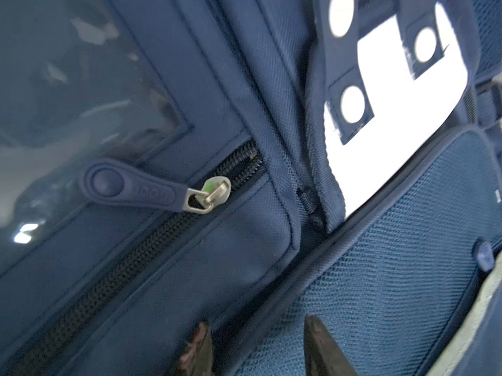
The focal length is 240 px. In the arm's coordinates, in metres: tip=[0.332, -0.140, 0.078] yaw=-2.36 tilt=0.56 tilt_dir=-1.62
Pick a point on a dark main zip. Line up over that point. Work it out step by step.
Dark main zip: pixel (243, 163)
Spot straight below the gripper: (255, 336)
Gap right in the picture: about 0.001 m
Gap up in the picture: about 0.065 m
Picture right, in the arm's axes = (cos(yaw), sin(yaw)) = (cos(-2.36), sin(-2.36)) = (-0.710, -0.704)
Picture up, in the arm's axes = (-sin(yaw), cos(yaw)) = (0.704, -0.710)
Move = gap right * picture right + gap up * picture up = 0.001 * (-0.710, -0.704) + 0.065 * (0.704, -0.710) = (0.045, -0.047) m
Target = tip + move = (0.332, -0.140) + (0.045, -0.047) = (0.377, -0.187) m
Distance to move = sqrt(0.045^2 + (-0.047)^2) = 0.065 m
Lined up to begin with (within 0.02 m)? 0.065 >= 0.02, so no
